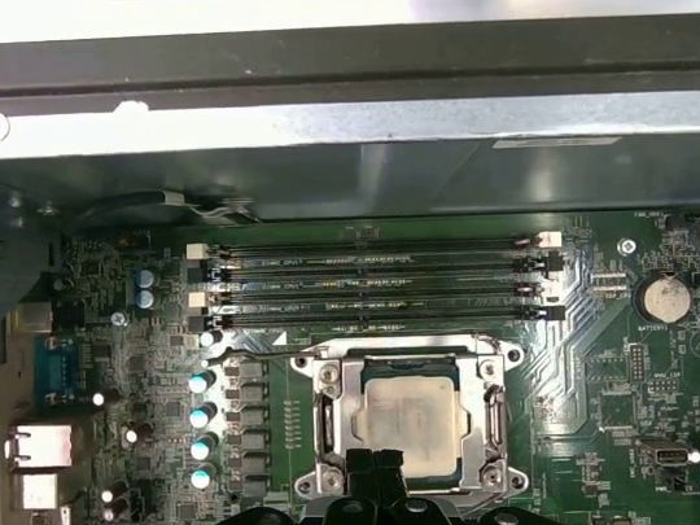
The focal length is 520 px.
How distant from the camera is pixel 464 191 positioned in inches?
7.08

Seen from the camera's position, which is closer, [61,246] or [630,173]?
[630,173]

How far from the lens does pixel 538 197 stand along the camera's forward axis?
0.653 feet

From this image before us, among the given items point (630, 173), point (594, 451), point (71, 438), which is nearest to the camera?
point (630, 173)

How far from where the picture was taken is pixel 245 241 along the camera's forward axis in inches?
9.03

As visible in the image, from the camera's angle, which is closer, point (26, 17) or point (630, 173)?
point (26, 17)

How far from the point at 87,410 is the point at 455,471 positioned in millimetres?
161

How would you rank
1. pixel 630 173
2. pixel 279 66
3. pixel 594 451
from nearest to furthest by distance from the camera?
pixel 279 66, pixel 630 173, pixel 594 451

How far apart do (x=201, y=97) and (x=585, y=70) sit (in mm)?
61

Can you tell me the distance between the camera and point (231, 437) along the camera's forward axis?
0.740 ft

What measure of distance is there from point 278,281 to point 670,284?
171mm

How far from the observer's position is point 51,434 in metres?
0.198

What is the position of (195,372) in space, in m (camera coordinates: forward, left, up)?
(0.228, 0.069, -0.049)

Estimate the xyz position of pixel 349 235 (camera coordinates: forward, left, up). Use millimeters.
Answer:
(229, 0, 12)

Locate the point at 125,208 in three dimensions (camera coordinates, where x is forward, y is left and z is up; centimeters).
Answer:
(19.5, 8.6, 2.1)

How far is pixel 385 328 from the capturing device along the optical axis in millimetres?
228

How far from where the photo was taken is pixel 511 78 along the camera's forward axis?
0.272ft

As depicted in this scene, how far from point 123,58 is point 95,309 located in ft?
0.578

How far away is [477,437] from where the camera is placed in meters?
0.219

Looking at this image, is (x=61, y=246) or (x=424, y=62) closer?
(x=424, y=62)

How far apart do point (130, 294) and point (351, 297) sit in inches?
3.95

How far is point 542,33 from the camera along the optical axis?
0.082 meters

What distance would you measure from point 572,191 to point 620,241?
60 millimetres
